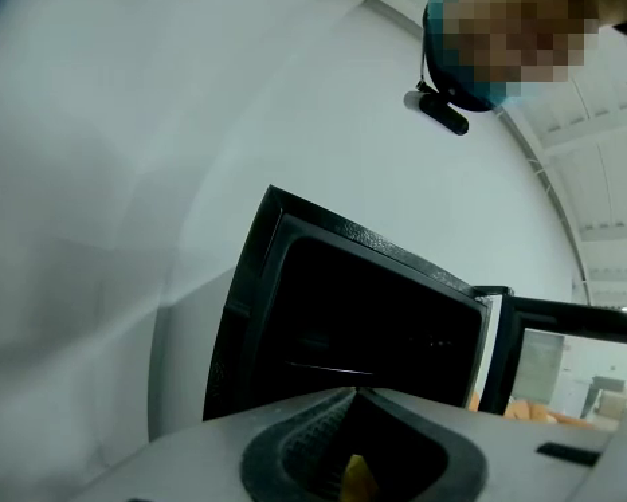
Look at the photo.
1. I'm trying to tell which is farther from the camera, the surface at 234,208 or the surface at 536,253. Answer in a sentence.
The surface at 536,253 is deeper.
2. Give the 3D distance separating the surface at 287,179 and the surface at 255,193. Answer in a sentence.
That's roughly 10.0 centimeters.
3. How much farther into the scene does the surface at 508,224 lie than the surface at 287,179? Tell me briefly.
39.3 centimeters.
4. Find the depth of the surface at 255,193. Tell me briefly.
Looks like 53.7 centimeters.
